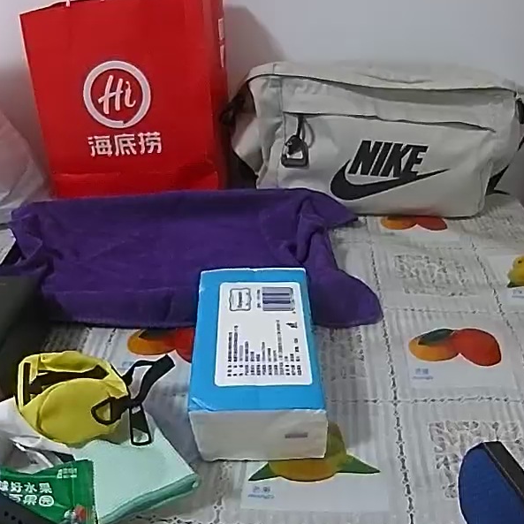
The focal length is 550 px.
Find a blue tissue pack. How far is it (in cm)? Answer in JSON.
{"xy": [259, 361], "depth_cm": 36.9}
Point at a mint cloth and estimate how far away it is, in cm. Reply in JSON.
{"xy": [144, 471], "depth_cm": 32.0}
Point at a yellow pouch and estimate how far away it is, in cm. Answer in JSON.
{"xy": [72, 397], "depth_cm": 32.3}
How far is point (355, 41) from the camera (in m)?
0.68
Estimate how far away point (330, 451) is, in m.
0.37
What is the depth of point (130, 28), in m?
0.57
